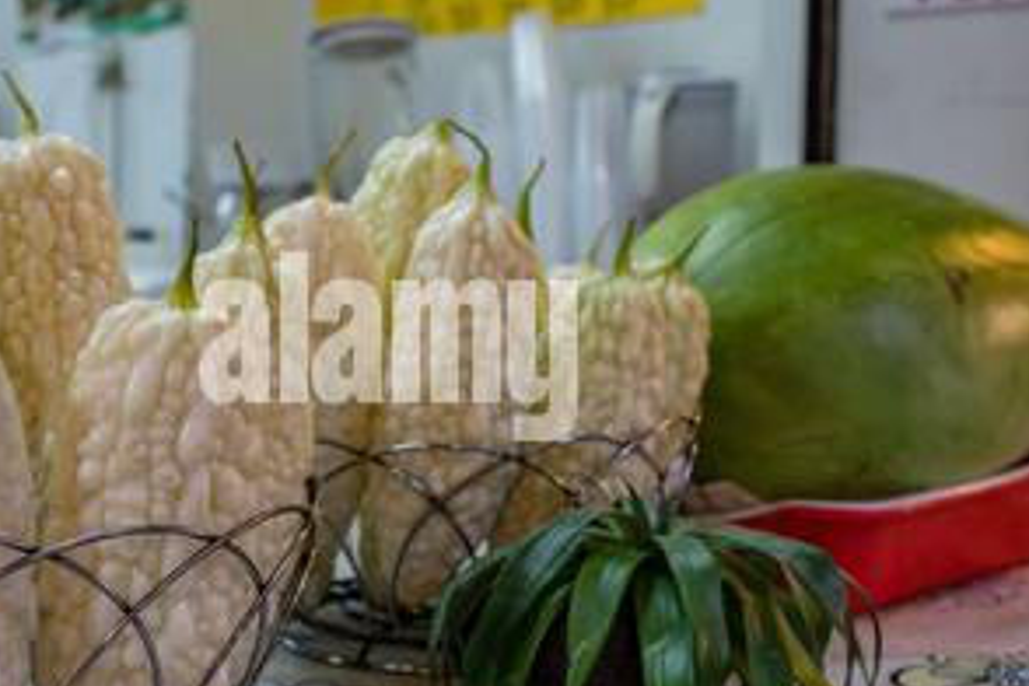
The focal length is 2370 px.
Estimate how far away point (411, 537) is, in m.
1.301
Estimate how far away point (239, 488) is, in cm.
109.2
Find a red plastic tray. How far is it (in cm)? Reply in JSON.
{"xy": [943, 526], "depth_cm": 153.9}
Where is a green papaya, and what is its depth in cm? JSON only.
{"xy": [887, 334], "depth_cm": 154.4}
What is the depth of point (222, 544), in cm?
106.7
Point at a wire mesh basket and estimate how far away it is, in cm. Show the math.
Pixel: (453, 526)
Edges: (285, 635), (694, 418)
Apparent size = √((694 − 285)² + (635 − 418)²) = 463 px
Actual size ≈ 25.8 cm
Depth = focal length × actual size ÷ apparent size = 2370 × 25.8 ÷ 463 = 132.1 cm
